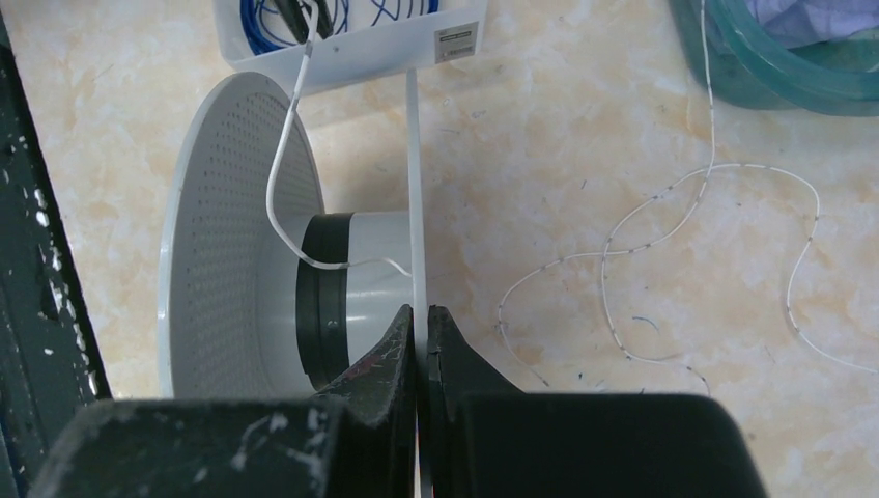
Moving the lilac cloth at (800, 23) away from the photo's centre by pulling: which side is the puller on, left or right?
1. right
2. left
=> 1. right
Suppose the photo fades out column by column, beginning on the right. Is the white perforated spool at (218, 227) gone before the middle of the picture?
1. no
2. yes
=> 1. no
